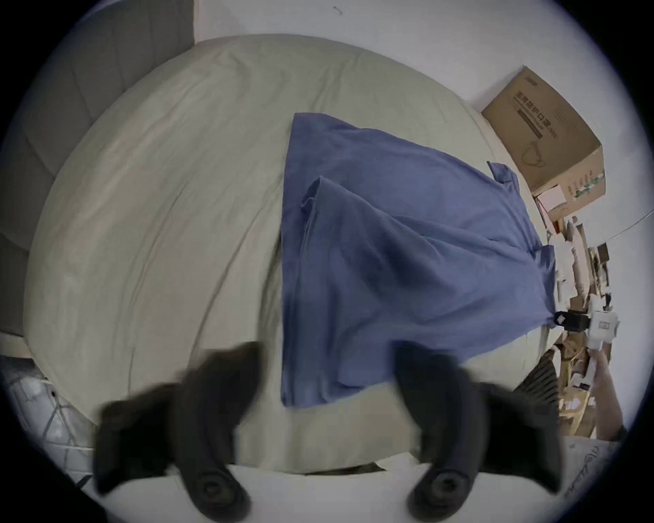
1. i need the depth for the spot at pixel 277,308
[millimeters] Format: JSON
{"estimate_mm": 141}
2. which one is more distant the spot at pixel 395,224 or the spot at pixel 358,421
Format: JSON
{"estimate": "spot at pixel 395,224"}
3. Straight-line distance, the spot at pixel 395,224 to the spot at pixel 398,111? [millimeters] Format: JSON
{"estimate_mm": 271}
4. Judging from the image, how far is the spot at pixel 386,265 from the spot at pixel 219,193? [millimeters] Format: JSON
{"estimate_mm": 166}
5. How far is the spot at pixel 358,421 away from the spot at pixel 273,280? [millimeters] Format: JSON
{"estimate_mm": 142}
6. How far back from the lens is the spot at pixel 219,193? [millimeters] Format: JSON
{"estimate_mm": 151}
7. What distance is the spot at pixel 273,280 from the camera at? [millimeters] Format: JSON
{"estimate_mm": 145}
